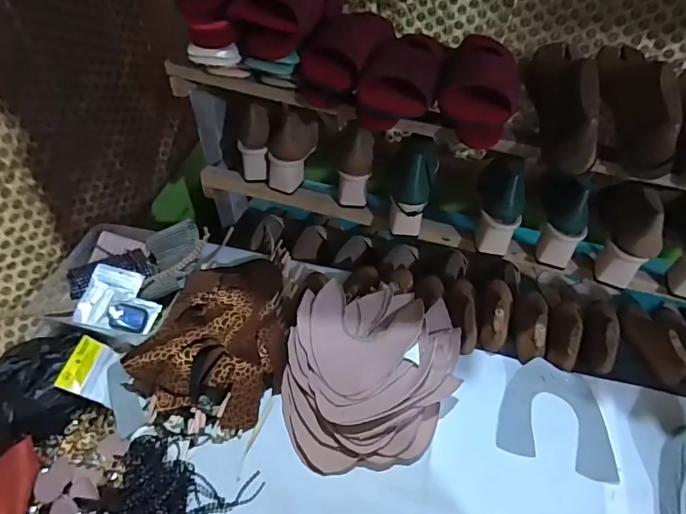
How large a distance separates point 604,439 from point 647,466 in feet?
0.18

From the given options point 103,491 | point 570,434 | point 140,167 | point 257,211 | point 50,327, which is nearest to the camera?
point 103,491

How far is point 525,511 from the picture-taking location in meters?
0.58

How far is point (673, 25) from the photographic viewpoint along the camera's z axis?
2.408 ft

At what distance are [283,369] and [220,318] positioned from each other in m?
0.12

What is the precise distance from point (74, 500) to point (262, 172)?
515 mm

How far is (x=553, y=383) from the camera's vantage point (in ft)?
2.22

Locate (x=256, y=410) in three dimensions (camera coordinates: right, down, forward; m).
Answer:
(-0.119, 0.210, 0.636)

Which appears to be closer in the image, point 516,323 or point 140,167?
point 516,323

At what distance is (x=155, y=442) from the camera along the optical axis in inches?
23.07

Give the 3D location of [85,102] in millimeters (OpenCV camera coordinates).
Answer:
(-431, -258, 778)

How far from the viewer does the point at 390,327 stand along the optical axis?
0.67m

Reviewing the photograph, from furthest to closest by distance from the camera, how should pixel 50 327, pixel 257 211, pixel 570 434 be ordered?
pixel 257 211, pixel 50 327, pixel 570 434

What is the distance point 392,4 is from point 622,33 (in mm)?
382

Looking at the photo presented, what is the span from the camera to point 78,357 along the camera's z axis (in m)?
0.61

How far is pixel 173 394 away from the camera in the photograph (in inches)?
24.31

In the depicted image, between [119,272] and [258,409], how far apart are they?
30.4 centimetres

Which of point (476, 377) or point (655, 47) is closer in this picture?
point (476, 377)

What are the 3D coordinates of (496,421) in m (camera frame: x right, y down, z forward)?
(0.214, 0.229, 0.648)

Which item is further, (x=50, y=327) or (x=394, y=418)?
(x=50, y=327)

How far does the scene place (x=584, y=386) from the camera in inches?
26.63

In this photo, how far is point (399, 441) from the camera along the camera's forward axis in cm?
60.5

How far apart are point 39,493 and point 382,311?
19.22 inches
